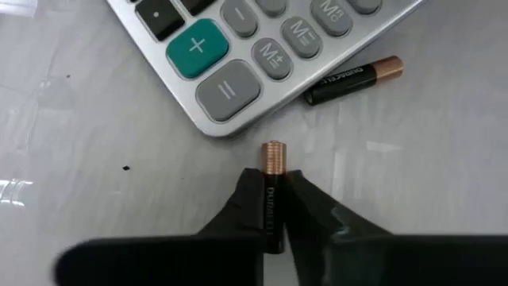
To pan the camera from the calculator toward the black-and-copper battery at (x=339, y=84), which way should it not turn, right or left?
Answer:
left
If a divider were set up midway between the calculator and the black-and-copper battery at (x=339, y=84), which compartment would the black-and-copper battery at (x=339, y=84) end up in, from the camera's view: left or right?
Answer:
right
